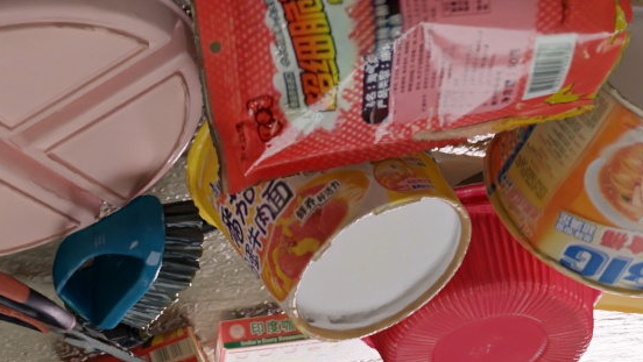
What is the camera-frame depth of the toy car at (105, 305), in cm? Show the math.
Edges: (52, 266), (158, 266)
Actual span parallel to the image plane: about 7.4 cm
Span in the image = 158 - 52 = 106 px
Focal length: about 1070 px
Depth = focal length * actual span / span in the image = 1070 * 7.4 / 106 = 74.7 cm
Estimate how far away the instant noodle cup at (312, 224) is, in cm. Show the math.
Edges: (202, 217), (470, 217)
Actual span parallel to the image plane: about 14.7 cm
Span in the image = 470 - 202 = 268 px
Depth = focal length * actual span / span in the image = 1070 * 14.7 / 268 = 58.7 cm
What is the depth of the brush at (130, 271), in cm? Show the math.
Edges: (53, 264), (199, 264)
Actual span parallel to the image plane: about 8.7 cm
Span in the image = 199 - 53 = 146 px
Depth = focal length * actual span / span in the image = 1070 * 8.7 / 146 = 63.8 cm
